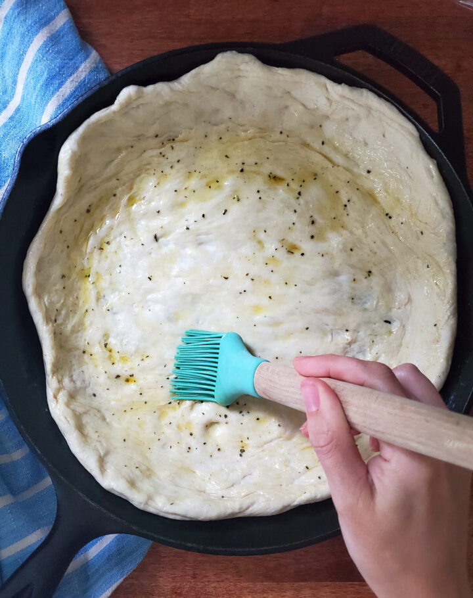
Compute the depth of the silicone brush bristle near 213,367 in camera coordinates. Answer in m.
0.475 m.
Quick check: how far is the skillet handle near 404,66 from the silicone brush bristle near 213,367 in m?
0.214 m.
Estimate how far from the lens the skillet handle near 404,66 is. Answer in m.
0.461 m.
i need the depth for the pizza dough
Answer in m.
0.502 m.
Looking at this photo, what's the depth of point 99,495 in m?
0.457 m.
